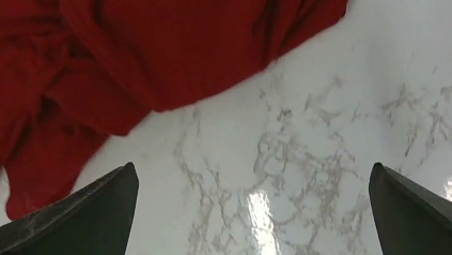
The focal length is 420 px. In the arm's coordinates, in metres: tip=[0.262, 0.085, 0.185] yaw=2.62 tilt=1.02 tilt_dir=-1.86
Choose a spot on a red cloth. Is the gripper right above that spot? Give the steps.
Red cloth: pixel (89, 25)
Going straight down, the gripper lands at: (337, 169)
Error right in the picture: about -0.187 m
Error up in the picture: about 0.117 m
Picture right, in the arm's axes = (cos(yaw), sin(yaw)) = (cos(2.62), sin(2.62)) = (-0.867, 0.498)
Picture up, in the arm's axes = (-sin(yaw), cos(yaw)) = (-0.498, -0.867)
Move = error right * picture right + error up * picture up = -0.187 * (-0.867, 0.498) + 0.117 * (-0.498, -0.867) = (0.104, -0.195) m
New position = tip + move = (0.262, 0.085) + (0.104, -0.195) = (0.366, -0.110) m
Length of the move = sqrt(0.104^2 + (-0.195)^2) = 0.221 m
Lined up (within 0.02 m)? 0.221 >= 0.02, so no
